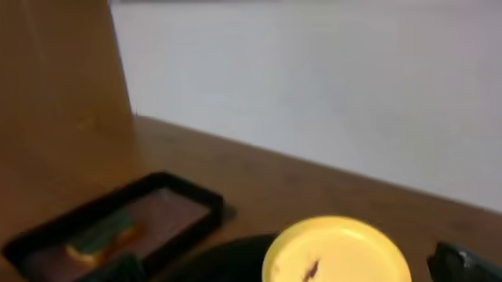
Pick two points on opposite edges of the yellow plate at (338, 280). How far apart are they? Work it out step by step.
Physical size ≈ 18.7 cm
Opposite edges: (262, 271), (409, 271)
Size in the image = 409 - 262 = 147 px
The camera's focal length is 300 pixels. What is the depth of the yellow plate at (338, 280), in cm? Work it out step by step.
Distance = focal length · physical size / size in the image = 300 · 18.7 / 147 = 38.2 cm
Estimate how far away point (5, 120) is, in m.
0.777
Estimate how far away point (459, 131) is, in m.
0.541
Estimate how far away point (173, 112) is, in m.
0.921
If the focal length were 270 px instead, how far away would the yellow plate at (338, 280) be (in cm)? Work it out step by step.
Distance = focal length · physical size / size in the image = 270 · 18.7 / 147 = 34.3 cm
